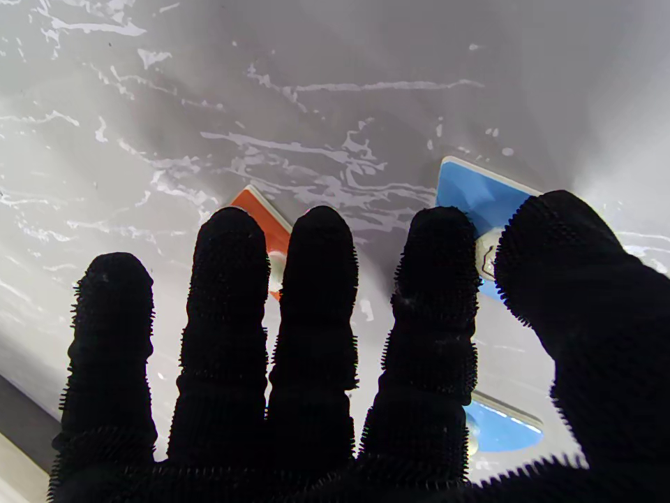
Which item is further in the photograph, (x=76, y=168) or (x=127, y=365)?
(x=76, y=168)

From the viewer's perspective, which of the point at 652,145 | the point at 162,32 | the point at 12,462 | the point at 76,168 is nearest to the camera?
the point at 652,145

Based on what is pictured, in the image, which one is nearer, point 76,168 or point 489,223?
point 489,223

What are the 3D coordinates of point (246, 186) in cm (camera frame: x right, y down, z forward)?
(-3.1, -2.2, 13.0)

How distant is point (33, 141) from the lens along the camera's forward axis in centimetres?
15.9

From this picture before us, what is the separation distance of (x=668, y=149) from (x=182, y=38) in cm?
12.3

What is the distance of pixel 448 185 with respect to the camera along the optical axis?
10.6cm

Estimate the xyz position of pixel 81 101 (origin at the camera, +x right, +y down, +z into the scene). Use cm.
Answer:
(-9.6, -5.7, 13.6)

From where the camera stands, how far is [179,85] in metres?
0.118

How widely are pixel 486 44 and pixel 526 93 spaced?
0.014m

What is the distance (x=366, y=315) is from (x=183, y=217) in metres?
0.083

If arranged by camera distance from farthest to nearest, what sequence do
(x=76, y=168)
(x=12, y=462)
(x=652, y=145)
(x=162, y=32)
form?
1. (x=12, y=462)
2. (x=76, y=168)
3. (x=162, y=32)
4. (x=652, y=145)

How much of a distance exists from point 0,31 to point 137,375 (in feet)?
0.468

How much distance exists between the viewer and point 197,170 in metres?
0.134

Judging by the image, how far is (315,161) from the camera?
0.116 m

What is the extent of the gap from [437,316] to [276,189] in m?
0.066

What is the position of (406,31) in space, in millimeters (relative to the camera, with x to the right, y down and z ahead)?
(16, -50, 90)

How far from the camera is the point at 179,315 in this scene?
0.634ft

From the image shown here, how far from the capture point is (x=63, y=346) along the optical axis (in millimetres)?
289

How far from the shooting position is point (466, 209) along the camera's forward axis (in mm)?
107

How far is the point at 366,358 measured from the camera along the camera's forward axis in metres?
0.158

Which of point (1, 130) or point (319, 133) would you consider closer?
point (319, 133)

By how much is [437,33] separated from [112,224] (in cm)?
15.6
